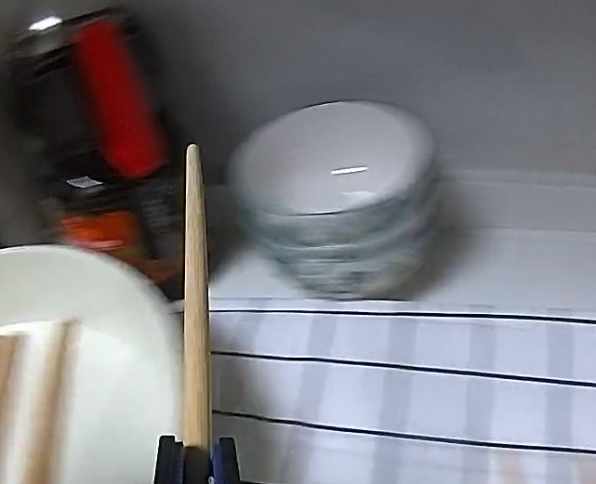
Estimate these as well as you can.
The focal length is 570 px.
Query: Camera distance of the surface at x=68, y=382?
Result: 311mm.
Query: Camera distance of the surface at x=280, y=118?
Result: 409mm.
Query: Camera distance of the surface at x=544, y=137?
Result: 381mm.
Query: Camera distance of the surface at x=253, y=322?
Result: 348mm.
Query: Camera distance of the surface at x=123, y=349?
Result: 325mm.
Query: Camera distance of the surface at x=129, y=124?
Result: 312mm.
